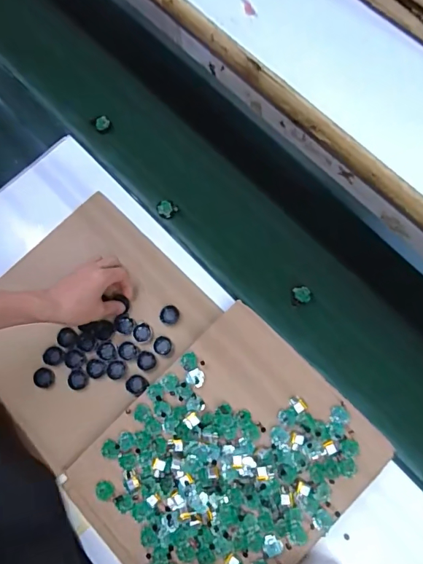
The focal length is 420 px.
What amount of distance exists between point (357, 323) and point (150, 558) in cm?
44.6

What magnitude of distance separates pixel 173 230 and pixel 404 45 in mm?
475

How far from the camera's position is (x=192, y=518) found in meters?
0.538

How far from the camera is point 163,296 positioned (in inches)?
25.86

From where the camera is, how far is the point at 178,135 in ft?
2.431

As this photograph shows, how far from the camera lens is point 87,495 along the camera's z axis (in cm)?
55.7

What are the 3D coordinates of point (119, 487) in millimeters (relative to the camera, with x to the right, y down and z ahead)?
(-126, 277, 550)

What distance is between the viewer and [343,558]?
561 millimetres

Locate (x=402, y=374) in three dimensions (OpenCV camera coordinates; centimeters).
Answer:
(28.7, 14.6, 66.2)

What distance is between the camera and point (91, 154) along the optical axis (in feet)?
2.372

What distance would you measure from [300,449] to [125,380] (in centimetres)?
26.4

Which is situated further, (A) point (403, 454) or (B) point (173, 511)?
(A) point (403, 454)

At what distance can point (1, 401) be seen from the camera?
62.1 cm

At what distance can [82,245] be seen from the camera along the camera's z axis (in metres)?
0.683

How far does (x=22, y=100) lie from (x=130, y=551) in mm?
739

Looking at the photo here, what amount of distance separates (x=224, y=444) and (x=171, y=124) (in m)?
0.535

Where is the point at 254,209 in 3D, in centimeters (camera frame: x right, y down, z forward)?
(6.6, -11.5, 69.8)

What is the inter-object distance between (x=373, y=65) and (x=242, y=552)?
0.550m

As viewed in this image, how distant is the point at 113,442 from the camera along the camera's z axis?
56.4cm

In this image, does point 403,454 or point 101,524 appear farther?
point 403,454
